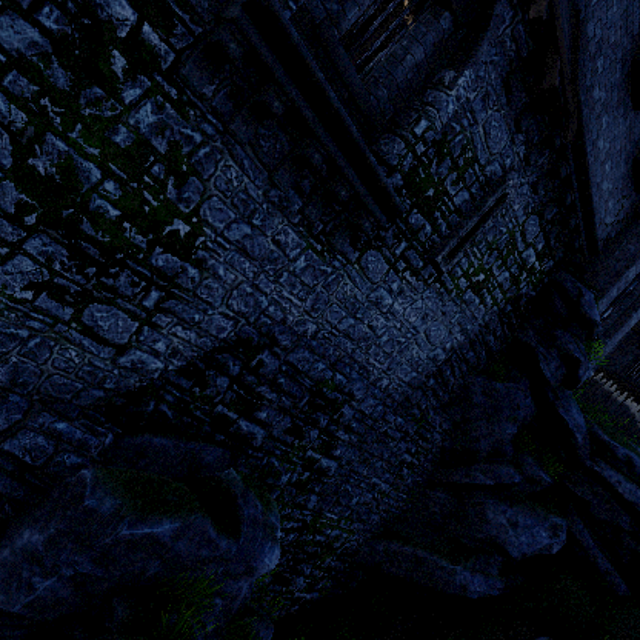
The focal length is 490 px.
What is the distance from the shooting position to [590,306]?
14.3 metres

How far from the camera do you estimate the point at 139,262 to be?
282 inches

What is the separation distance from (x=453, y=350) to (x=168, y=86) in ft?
32.5

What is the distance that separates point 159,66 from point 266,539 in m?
7.26

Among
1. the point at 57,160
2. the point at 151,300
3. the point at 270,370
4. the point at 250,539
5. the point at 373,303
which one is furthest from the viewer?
the point at 373,303

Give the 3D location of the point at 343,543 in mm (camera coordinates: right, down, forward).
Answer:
(722, 6541, 14054)

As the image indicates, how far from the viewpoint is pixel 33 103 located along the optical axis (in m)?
5.54

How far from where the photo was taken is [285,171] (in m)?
7.42

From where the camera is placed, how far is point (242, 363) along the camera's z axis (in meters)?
9.12

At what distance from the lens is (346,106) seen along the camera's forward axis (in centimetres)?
812

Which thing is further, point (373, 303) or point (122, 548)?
point (373, 303)

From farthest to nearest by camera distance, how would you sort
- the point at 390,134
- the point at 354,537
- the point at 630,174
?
the point at 354,537
the point at 630,174
the point at 390,134

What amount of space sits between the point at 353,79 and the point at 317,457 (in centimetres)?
789

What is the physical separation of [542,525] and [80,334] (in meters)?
14.7

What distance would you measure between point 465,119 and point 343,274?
3622mm

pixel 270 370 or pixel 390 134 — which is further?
pixel 270 370

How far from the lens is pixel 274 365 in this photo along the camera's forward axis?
31.1 ft

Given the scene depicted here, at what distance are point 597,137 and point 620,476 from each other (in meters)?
11.7

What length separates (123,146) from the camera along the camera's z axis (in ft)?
20.5

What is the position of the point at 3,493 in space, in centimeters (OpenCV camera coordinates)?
(-443, 246, 699)

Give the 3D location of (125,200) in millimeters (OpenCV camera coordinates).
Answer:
(-2533, -1541, 6604)

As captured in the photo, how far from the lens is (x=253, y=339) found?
9061 mm

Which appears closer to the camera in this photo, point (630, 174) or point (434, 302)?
point (434, 302)
